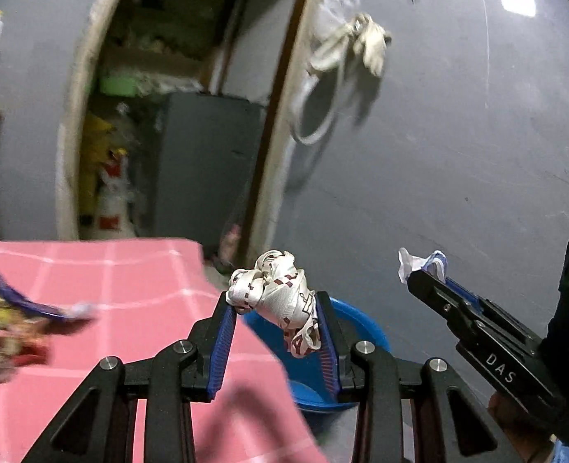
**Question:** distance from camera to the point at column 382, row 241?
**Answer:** 73.5 cm.

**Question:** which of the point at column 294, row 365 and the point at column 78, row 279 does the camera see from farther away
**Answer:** The point at column 294, row 365.

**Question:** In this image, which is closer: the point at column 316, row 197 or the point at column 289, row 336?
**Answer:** The point at column 289, row 336.

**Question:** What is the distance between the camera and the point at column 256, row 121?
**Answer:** 119.4 cm.

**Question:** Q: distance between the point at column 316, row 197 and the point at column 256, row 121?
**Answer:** 56.5 cm.

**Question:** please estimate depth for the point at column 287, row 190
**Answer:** 105.8 cm.

